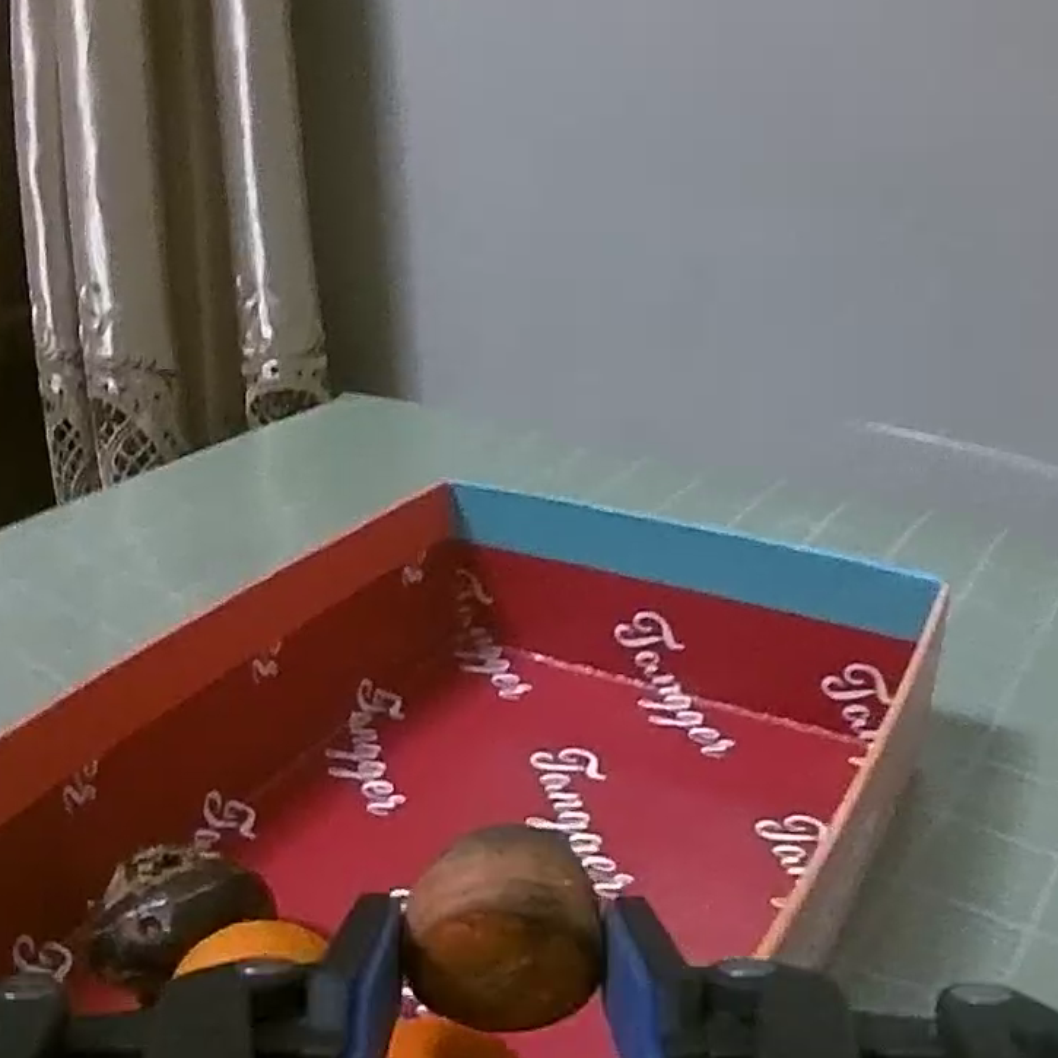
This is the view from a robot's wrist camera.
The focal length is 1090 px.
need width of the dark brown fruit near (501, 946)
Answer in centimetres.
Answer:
Something like 2.3 centimetres.
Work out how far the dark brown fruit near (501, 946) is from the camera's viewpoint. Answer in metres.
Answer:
It's 0.124 metres away.
